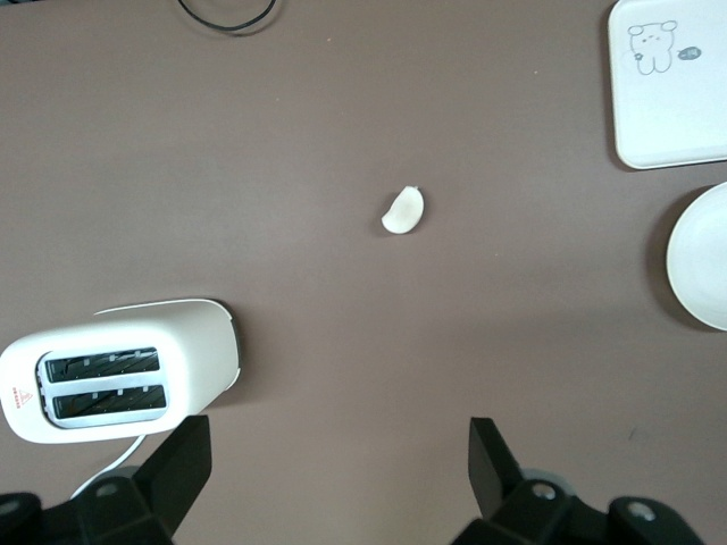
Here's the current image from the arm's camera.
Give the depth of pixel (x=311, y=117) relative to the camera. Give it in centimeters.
It's 59.4 centimeters away.
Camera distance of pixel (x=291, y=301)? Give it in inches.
24.3 inches or so.
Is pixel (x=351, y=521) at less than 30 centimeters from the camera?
Nope
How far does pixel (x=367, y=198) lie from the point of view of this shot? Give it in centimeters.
About 60.0 centimeters.
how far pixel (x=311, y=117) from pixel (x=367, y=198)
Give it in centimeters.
Roughly 13.2 centimeters in a straight line.
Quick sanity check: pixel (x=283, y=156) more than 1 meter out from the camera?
Nope
